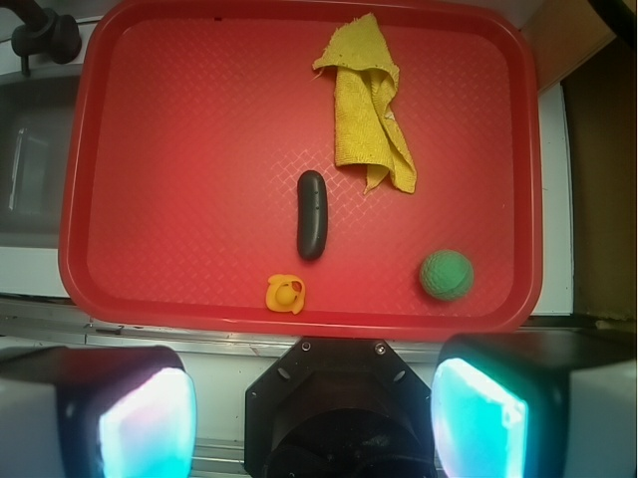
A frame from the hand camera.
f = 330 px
Question: Report the depth value at the crumpled yellow cloth. Use mm. Don't guess: give absent if it isn't shown.
Answer: 270 millimetres

Question: Give me the range from the camera to the point at (393,109). Use mm.
Answer: 289 millimetres

Question: Please tell me the depth of the green knitted ball as seen from the camera. Use mm. Don't guess: give absent if it isn't shown.
Answer: 247 millimetres

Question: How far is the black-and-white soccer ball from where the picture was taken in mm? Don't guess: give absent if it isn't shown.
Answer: absent

Question: Locate the red tray and estimate the distance from the camera (mm). Don't guess: give absent if it isn't shown.
Answer: (180,149), 291 millimetres

Question: In this picture, how far from the camera is the point at (346,235) in mm?
Answer: 284 millimetres

